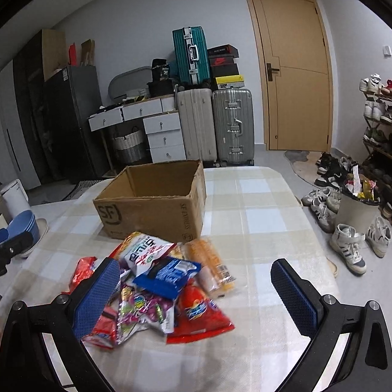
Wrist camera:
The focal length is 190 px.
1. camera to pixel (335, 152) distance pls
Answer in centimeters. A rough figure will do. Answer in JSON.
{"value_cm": 195}
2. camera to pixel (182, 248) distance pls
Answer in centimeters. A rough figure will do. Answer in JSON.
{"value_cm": 35}
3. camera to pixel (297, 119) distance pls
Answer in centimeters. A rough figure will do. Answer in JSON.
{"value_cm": 199}
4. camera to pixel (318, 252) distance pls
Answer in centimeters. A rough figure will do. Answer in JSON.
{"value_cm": 29}
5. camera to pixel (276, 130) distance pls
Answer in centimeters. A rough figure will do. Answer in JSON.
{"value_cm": 214}
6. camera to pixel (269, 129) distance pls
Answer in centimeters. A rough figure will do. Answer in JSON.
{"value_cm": 215}
